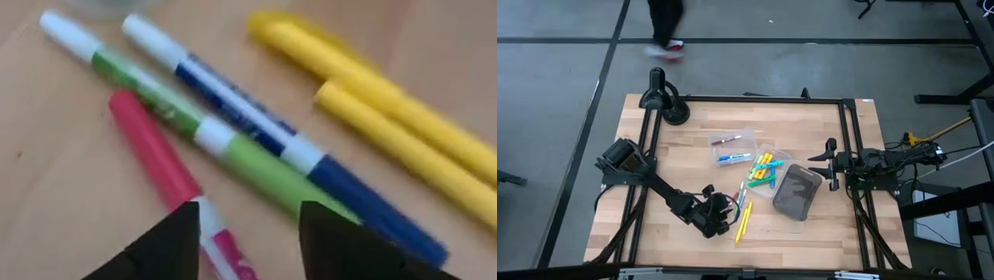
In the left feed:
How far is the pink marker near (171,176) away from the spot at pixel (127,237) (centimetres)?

about 2.4cm

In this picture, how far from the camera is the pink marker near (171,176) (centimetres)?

about 12.8cm

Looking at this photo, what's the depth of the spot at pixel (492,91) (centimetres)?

about 17.5cm

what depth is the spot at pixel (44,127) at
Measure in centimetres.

about 13.7cm

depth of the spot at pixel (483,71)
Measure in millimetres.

about 179mm

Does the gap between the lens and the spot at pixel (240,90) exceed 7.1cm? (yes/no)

yes

